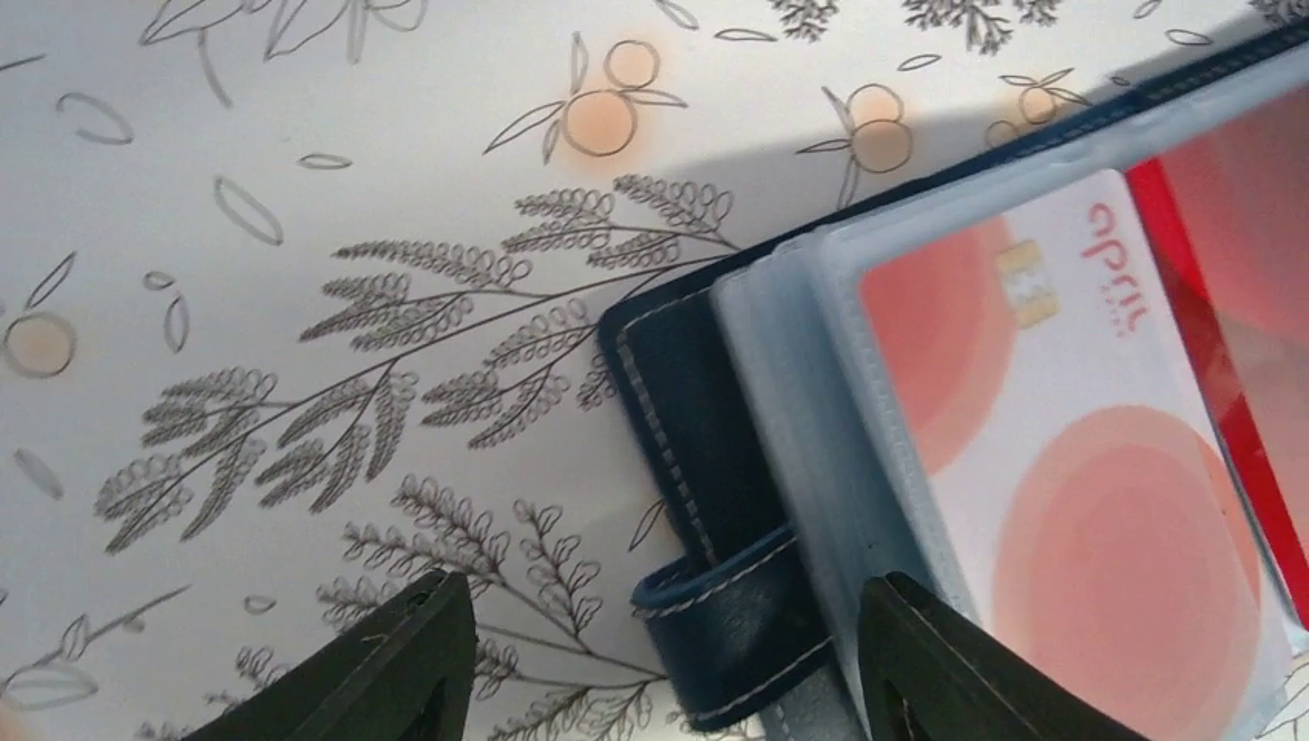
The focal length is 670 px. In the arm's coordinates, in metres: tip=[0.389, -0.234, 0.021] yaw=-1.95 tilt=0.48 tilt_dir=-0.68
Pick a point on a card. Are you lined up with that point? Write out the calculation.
Card: pixel (1079, 490)
Going straight down, the gripper lands at: (665, 599)
Error right in the picture ≈ 0.057 m
Error up in the picture ≈ 0.016 m
Picture right, in the arm's axes = (cos(yaw), sin(yaw)) = (cos(-1.95), sin(-1.95)) = (-0.370, -0.929)
Picture up, in the arm's axes = (-sin(yaw), cos(yaw)) = (0.929, -0.370)
Move = error right × picture right + error up × picture up = 0.057 × (-0.370, -0.929) + 0.016 × (0.929, -0.370) = (-0.006, -0.059) m
Goal = tip + move = (0.389, -0.234) + (-0.006, -0.059) = (0.383, -0.293) m
Length of the move = √((-0.006)² + (-0.059)²) = 0.059 m
Lined up (within 0.02 m)? 0.059 ≥ 0.02, so no
